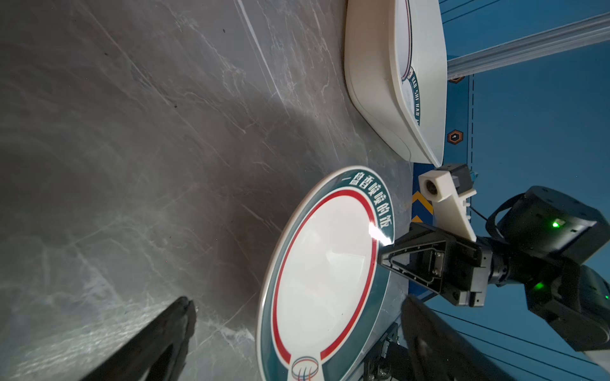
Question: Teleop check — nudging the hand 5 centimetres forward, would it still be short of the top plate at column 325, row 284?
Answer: Yes

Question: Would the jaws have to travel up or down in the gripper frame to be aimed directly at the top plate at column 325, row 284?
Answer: Down

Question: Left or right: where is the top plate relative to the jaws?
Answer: Right

